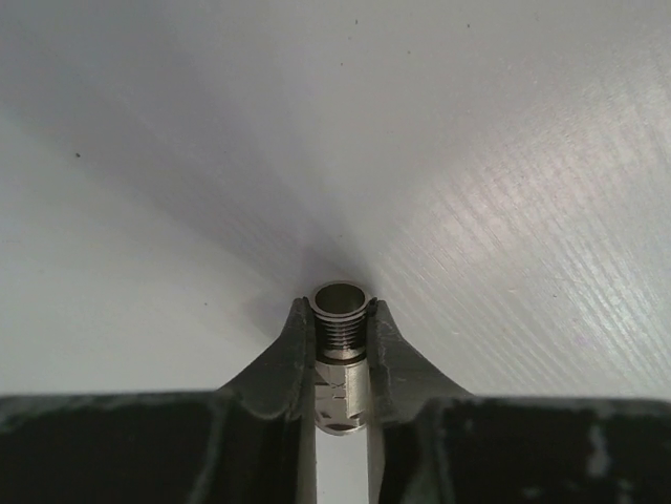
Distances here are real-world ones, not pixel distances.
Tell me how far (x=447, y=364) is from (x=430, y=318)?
27mm

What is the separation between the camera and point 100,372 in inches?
7.71

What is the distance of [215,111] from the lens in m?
0.12

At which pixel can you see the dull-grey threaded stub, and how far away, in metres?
[341, 352], 0.136 metres

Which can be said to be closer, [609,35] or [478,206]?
[609,35]

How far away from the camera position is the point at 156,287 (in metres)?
0.16

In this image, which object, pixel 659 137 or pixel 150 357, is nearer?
pixel 659 137

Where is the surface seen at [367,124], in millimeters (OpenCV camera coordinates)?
(8, -33, 115)

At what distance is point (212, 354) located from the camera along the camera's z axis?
180mm

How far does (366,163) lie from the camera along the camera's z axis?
12.2 centimetres

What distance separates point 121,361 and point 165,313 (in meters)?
0.04

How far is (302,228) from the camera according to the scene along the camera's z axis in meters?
0.14

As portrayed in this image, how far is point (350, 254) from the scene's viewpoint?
0.466 feet

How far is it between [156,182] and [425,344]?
106 millimetres

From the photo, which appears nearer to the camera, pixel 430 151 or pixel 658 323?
pixel 430 151

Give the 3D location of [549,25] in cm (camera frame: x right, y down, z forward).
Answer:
(4.7, -5.0, 9.7)

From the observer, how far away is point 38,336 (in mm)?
184

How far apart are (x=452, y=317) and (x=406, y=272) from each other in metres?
0.03
